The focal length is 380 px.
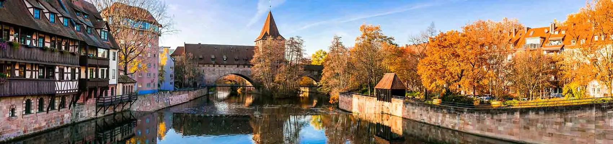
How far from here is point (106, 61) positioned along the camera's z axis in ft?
86.6

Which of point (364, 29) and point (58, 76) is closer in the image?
point (58, 76)

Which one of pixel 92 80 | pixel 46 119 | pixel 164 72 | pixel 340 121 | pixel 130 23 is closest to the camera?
pixel 46 119

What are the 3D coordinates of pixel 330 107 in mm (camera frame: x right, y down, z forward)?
(2577, 3818, 41000)

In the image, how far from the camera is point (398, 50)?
40906 millimetres

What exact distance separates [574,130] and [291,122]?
17196mm

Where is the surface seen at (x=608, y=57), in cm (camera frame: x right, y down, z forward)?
(1646, -78, 2081)

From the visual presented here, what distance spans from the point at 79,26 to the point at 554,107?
91.5ft

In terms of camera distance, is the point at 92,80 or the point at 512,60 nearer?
the point at 92,80

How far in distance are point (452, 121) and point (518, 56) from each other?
14.0 m

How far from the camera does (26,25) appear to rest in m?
18.1

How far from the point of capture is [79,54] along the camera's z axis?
77.0 feet

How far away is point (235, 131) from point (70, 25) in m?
12.0

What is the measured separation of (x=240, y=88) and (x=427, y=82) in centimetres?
5148

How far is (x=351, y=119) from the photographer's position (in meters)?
30.0

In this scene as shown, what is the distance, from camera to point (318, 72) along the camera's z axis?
65750 mm

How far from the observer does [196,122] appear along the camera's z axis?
1044 inches

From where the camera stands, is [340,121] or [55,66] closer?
[55,66]

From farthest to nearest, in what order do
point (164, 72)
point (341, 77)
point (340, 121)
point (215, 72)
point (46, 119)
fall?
point (215, 72) → point (164, 72) → point (341, 77) → point (340, 121) → point (46, 119)

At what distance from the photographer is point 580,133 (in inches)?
707

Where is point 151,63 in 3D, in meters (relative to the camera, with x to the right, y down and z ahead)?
(-18.37, -0.96, 45.25)

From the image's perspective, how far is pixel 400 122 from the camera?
27500 mm

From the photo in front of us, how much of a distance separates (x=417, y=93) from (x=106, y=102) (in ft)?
81.8
